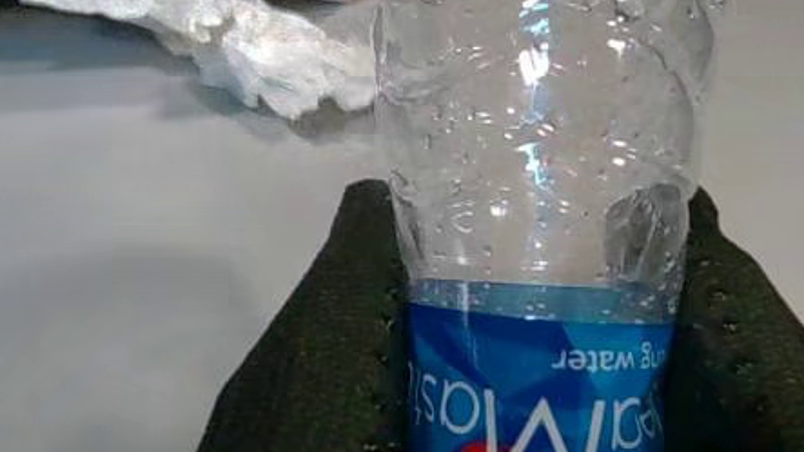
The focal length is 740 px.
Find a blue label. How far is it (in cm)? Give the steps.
Pixel: (536, 416)
Opposite edges: (411, 442), (661, 442)
Size in pixels = 661 − 411 = 250 px
Actual size ≈ 2.3 cm
Distance = focal length × actual size / size in pixels = 740 × 2.3 / 250 = 6.8 cm
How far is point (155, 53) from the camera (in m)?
0.25
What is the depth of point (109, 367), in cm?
15.5
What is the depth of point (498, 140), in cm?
7.2
